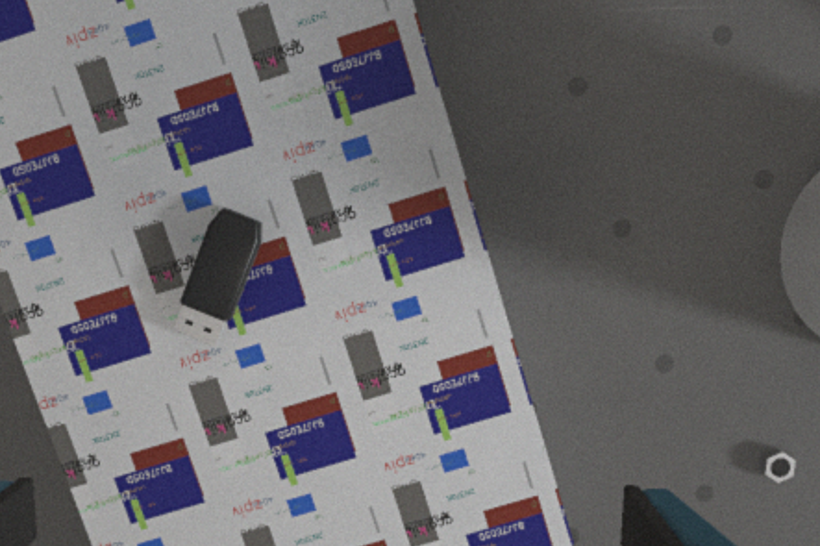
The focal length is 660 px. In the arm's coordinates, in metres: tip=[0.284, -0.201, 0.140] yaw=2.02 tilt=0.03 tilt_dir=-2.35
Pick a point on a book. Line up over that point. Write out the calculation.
Book: at (343, 304)
Where the gripper would land: (372, 341)
Offset right in the image ~ -0.009 m
Offset up in the image ~ 0.012 m
Image right, in the arm's axes = (cos(yaw), sin(yaw)) = (cos(2.02), sin(2.02)) = (-0.434, 0.901)
Image up, in the arm's axes = (-sin(yaw), cos(yaw)) = (-0.901, -0.434)
Move = offset right * image right + offset up * image up = -0.009 * (-0.434, 0.901) + 0.012 * (-0.901, -0.434) = (-0.007, -0.013) m
Target = tip + move = (0.284, -0.201) + (-0.007, -0.013) = (0.277, -0.214) m
Distance to move = sqrt((-0.007)**2 + (-0.013)**2) = 0.015 m
Lined up before the move (within 0.02 m)? 0.015 < 0.02, so yes
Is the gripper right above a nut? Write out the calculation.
Nut: at (782, 471)
Where the gripper would land: (372, 341)
Offset right in the image ~ 0.142 m
Offset up in the image ~ -0.046 m
Image right, in the arm's axes = (cos(yaw), sin(yaw)) = (cos(2.02), sin(2.02)) = (-0.434, 0.901)
Image up, in the arm's axes = (-sin(yaw), cos(yaw)) = (-0.901, -0.434)
Move = offset right * image right + offset up * image up = 0.142 * (-0.434, 0.901) + (-0.046) * (-0.901, -0.434) = (-0.020, 0.148) m
Target = tip + move = (0.284, -0.201) + (-0.020, 0.148) = (0.264, -0.053) m
Distance to move = sqrt((-0.020)**2 + 0.148**2) = 0.149 m
Lined up (within 0.02 m)? 0.149 >= 0.02, so no
